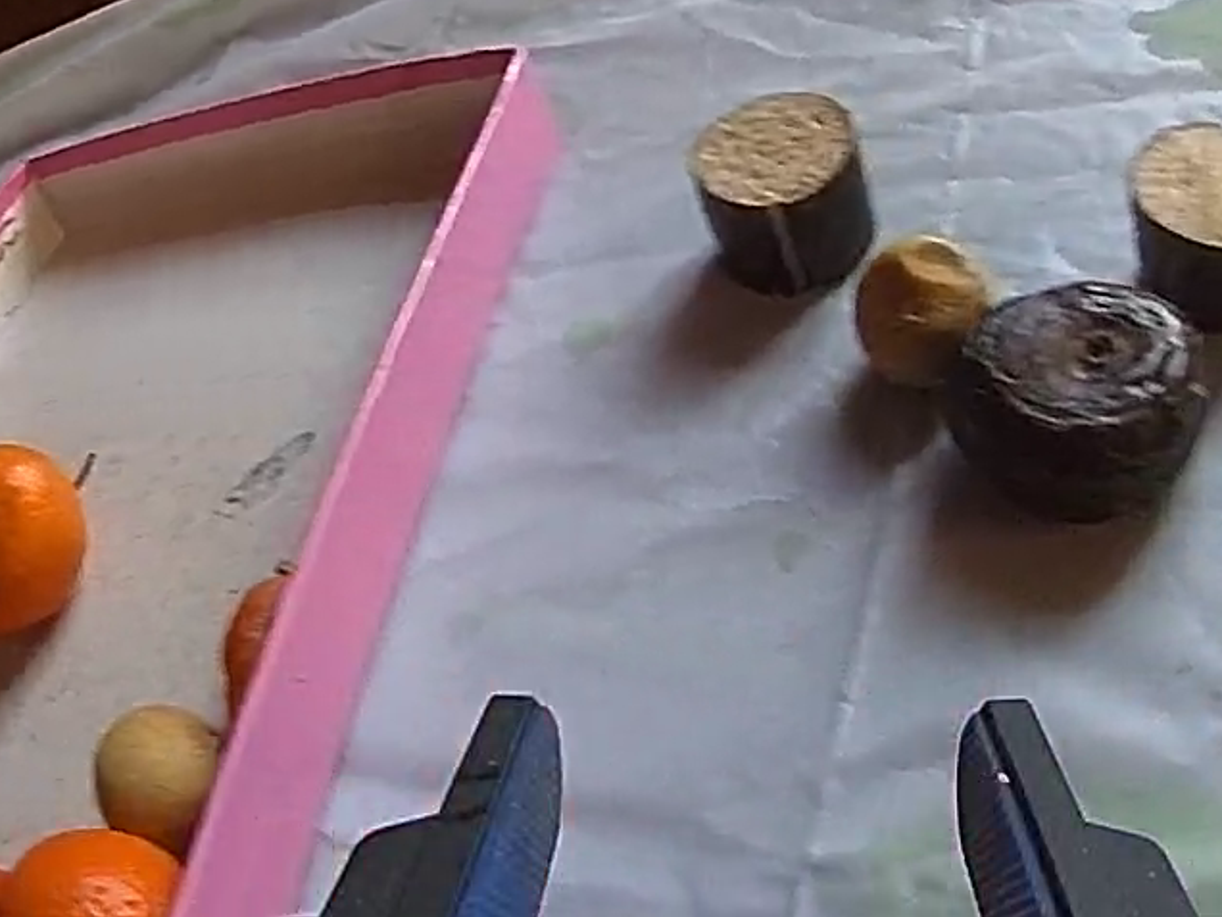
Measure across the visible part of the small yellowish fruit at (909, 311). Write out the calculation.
Real size ≈ 2.7 cm
Endpoints: (871, 372), (954, 242)
Size in the image = √((954 - 871)² + (372 - 242)²) = 154 px
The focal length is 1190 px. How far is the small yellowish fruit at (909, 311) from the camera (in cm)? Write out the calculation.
Distance from the camera = focal length · real size / size in the image = 1190 · 2.7 / 154 = 20.9 cm
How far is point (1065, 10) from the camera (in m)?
0.286
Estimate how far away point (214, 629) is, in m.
0.212
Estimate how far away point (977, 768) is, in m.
0.113
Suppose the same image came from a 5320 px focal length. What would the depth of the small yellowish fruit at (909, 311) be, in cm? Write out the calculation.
Distance from the camera = focal length · real size / size in the image = 5320 · 2.7 / 154 = 93.3 cm
